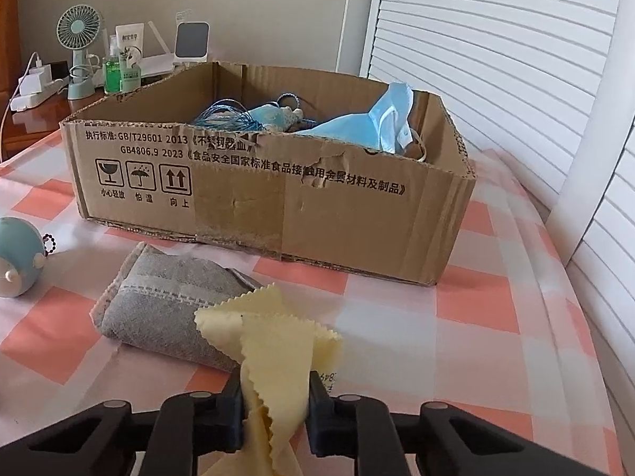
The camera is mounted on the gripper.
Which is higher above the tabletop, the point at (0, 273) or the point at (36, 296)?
The point at (0, 273) is higher.
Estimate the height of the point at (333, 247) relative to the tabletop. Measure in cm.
Its height is 1.9cm.
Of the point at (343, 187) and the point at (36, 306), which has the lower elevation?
The point at (36, 306) is lower.
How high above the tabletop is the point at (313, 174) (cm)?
It's 6.2cm up.
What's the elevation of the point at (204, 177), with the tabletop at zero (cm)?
It's 4.9cm up.
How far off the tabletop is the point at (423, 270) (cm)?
It's 1.6cm up.
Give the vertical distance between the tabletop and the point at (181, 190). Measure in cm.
Its height is 3.8cm.
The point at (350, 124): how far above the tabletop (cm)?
It's 4.4cm up.
